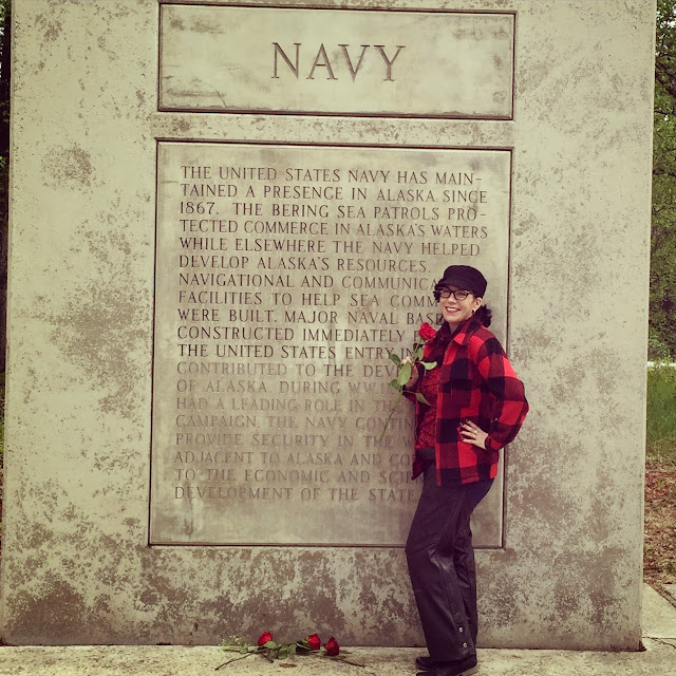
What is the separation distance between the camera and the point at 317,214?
13.9 feet

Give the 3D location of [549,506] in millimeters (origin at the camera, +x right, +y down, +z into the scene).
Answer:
(1127, 896, 4254)

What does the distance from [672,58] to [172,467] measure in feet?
31.5

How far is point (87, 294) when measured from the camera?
418 cm

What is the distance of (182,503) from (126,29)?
2493 mm

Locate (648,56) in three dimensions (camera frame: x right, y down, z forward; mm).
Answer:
(1626, -1477, 4195)

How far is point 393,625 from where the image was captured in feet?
13.9

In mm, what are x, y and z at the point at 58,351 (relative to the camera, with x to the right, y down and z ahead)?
(-1460, 69, 4180)

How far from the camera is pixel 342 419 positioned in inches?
168

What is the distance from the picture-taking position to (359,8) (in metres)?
4.20

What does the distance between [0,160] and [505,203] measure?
290 inches

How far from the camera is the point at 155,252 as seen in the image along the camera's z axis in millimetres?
4207

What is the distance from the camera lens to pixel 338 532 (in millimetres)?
4250

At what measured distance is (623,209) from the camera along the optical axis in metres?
4.22

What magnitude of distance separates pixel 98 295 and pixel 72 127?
0.88 metres

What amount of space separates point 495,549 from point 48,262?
9.19ft

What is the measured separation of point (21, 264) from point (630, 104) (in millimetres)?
3286

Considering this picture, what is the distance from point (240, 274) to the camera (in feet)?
13.9
